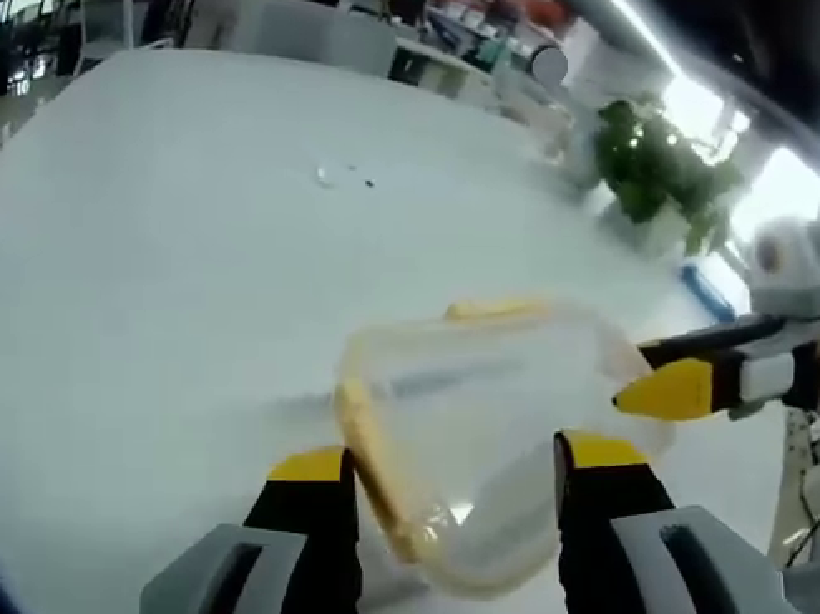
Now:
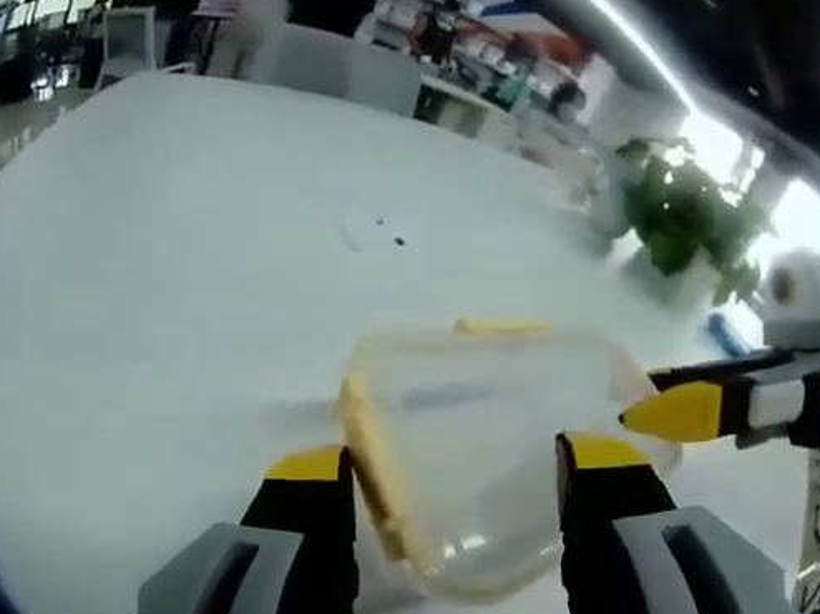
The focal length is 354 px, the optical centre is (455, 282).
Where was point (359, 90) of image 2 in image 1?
[338, 55]
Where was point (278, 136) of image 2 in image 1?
[261, 100]
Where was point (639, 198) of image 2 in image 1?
[609, 150]
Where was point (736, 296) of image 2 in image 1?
[708, 246]
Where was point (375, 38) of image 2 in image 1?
[354, 5]
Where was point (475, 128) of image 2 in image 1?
[455, 89]
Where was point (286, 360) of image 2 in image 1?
[272, 278]
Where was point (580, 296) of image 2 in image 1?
[546, 235]
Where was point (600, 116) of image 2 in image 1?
[581, 78]
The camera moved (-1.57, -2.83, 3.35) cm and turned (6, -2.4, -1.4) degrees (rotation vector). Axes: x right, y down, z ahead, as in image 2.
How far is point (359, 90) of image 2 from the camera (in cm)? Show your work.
Same point in image 1: (338, 55)
Lens distortion: too large to triangulate
Depth by eye ≈ 76.2 cm
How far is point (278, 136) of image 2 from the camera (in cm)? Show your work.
Same point in image 1: (261, 100)
Lens distortion: too large to triangulate
Depth by eye ≈ 42.6 cm
